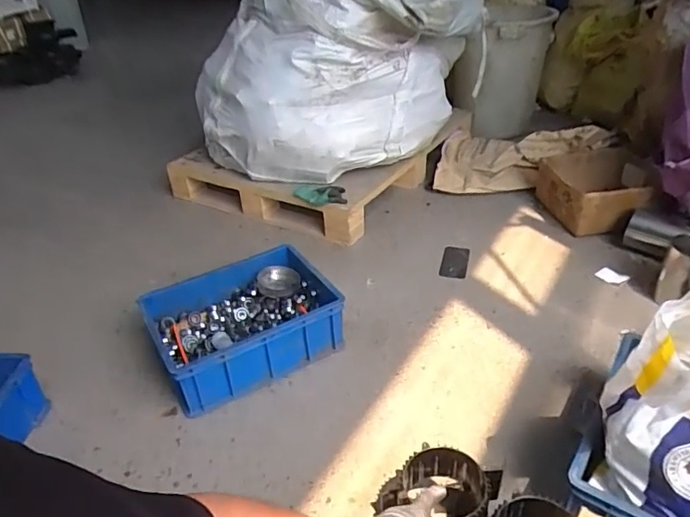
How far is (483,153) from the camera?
1.905m

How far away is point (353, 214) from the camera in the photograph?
5.046 ft

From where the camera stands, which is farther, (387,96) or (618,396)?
(387,96)

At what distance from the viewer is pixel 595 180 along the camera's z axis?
1933 mm

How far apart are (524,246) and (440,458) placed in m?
0.848

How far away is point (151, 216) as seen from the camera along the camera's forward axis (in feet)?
6.087

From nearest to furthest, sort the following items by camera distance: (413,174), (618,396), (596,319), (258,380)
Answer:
(618,396) < (258,380) < (596,319) < (413,174)

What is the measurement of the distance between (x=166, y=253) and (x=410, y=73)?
3.080 feet

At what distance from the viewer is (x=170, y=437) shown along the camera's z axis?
1053 mm

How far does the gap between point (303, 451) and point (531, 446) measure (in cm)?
43.4

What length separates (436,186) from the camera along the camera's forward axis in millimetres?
1780

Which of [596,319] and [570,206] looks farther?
[570,206]

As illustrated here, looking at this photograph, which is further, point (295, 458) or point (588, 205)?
point (588, 205)

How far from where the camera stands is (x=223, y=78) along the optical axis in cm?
161.1

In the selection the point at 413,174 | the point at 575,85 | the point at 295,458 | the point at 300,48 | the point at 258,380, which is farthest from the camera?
the point at 575,85

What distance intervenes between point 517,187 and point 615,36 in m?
0.879

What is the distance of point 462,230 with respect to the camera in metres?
1.614

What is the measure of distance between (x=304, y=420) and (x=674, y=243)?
0.969 m

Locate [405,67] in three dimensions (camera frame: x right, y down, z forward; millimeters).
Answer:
(174, -552, 1550)

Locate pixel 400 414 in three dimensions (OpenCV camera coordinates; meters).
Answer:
(0.111, 0.313, 1.060)

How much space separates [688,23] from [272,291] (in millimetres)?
1637

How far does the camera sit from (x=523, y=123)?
210.9 cm

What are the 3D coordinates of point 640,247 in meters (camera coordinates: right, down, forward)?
(0.814, -0.031, 1.471)
